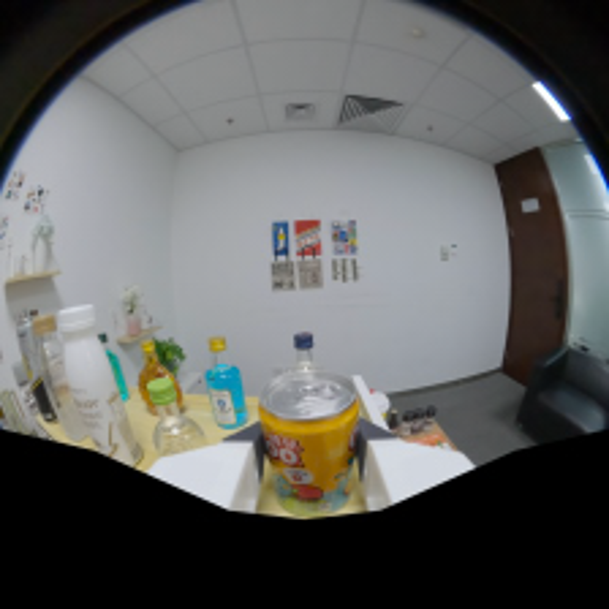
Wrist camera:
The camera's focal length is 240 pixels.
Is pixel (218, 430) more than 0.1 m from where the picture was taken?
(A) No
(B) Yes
B
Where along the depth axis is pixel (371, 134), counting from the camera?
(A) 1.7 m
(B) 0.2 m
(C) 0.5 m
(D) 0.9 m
A
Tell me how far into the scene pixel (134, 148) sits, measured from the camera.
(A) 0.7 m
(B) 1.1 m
B
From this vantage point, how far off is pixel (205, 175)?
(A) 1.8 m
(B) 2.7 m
A
